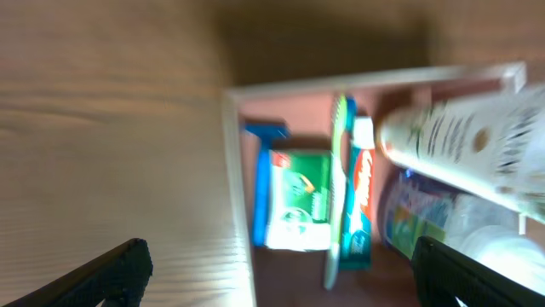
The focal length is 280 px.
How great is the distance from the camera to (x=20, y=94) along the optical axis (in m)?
0.244

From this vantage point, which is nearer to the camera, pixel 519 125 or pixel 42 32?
pixel 519 125

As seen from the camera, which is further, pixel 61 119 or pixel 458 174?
pixel 61 119

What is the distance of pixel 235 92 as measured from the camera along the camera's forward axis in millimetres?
259

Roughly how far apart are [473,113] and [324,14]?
16.3 centimetres

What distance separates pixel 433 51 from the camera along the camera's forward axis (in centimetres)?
27.1

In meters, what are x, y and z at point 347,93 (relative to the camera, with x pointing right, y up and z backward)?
(0.070, 0.059, -0.267)

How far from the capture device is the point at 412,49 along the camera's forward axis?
269 mm

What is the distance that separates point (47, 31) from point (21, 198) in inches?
6.03

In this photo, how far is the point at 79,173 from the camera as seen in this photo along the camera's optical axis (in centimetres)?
25.5

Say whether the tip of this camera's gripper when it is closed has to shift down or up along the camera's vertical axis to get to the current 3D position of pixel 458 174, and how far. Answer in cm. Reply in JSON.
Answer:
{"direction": "up", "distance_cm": 2.2}

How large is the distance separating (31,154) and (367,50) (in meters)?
0.328

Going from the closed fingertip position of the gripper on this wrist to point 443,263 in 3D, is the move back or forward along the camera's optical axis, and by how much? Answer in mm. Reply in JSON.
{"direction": "back", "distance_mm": 21}

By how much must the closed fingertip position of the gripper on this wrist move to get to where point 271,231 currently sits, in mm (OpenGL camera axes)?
(-2, -34, -149)

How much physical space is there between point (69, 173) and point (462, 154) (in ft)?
1.031

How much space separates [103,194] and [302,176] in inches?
7.36

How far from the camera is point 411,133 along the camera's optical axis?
0.665 feet

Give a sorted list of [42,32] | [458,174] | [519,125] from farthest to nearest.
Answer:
[42,32]
[458,174]
[519,125]

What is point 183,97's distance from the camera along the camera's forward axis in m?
0.256

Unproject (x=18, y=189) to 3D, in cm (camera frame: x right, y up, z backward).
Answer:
(-23.6, -3.3, -25.2)

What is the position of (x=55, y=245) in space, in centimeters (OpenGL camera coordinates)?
(-20.7, -8.6, -25.9)

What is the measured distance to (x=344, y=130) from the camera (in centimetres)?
26.4

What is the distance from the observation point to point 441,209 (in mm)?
200

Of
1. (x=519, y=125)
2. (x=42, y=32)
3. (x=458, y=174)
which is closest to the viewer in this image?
(x=519, y=125)

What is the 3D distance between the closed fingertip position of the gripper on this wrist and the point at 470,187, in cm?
13.1

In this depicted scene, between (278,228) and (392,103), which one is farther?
(392,103)
